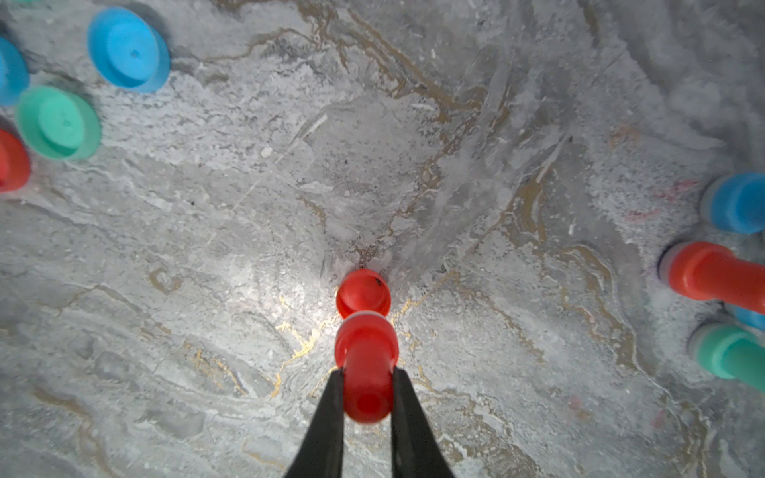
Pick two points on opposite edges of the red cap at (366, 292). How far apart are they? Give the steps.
True size ≈ 2.6 cm
Opposite edges: (336, 295), (390, 291)
Size in the image = √((390 − 336)² + (295 − 291)²) = 54 px
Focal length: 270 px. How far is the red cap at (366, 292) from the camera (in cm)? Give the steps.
Distance from the camera = focal length × true size / size in the image = 270 × 2.6 / 54 = 13.0 cm
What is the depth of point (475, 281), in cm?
13.7
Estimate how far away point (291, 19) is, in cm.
11.0
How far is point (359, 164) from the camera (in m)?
0.123
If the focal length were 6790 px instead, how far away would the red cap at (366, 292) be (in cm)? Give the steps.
Distance from the camera = focal length × true size / size in the image = 6790 × 2.6 / 54 = 326.9 cm
